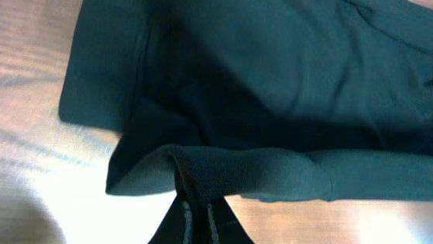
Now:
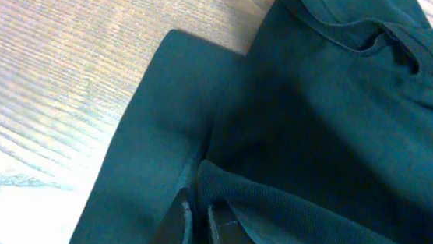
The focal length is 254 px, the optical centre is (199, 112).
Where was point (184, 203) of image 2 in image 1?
on the gripper
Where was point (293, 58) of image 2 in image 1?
out of view
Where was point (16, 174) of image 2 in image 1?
[1, 75]
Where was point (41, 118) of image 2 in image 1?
[10, 27]
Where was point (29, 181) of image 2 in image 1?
[16, 79]
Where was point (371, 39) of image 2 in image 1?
out of view
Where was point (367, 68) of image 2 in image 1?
out of view
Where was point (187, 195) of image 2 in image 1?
on the gripper
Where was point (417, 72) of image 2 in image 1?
out of view
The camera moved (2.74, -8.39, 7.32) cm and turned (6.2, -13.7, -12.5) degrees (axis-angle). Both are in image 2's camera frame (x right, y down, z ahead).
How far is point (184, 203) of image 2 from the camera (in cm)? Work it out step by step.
Match in image 1: it moves with the camera, so can't triangulate
Depth ≈ 7.9 cm
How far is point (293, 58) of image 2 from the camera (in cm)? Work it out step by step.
Match in image 1: out of view, so can't triangulate
Depth ≈ 19.4 cm
